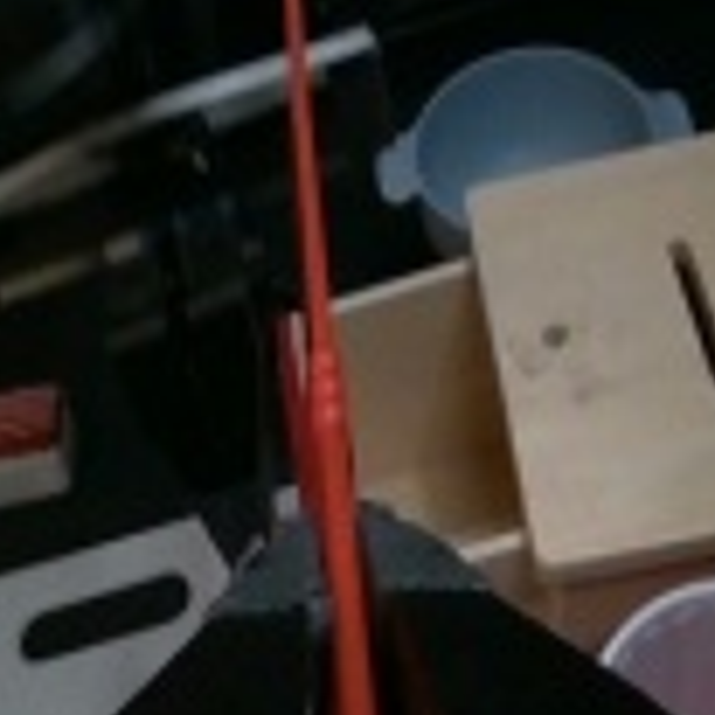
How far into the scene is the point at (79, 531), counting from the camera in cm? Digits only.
51.7
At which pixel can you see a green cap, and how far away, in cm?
Not visible
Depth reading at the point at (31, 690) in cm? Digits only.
46.9
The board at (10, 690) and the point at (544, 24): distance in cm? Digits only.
45.0
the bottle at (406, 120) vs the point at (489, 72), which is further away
No bottle in this image
